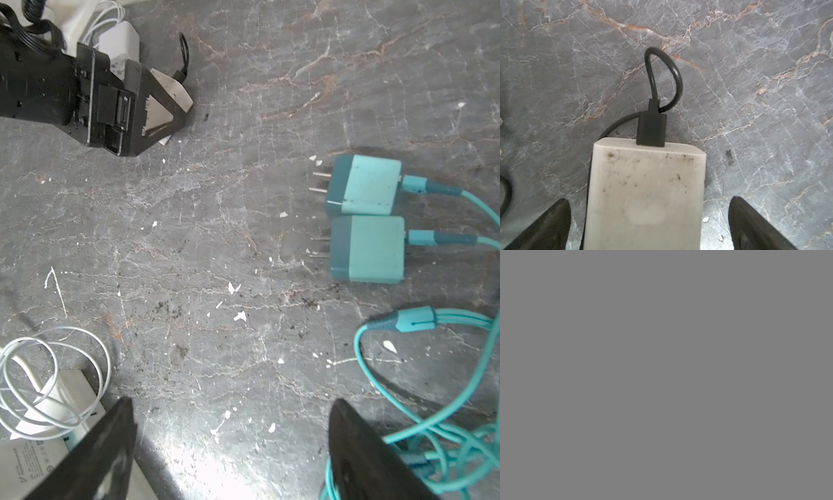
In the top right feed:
- Up or down, in the image from the gripper's camera, to point the fingers at the grubby white plug at (644, 176)?
- up
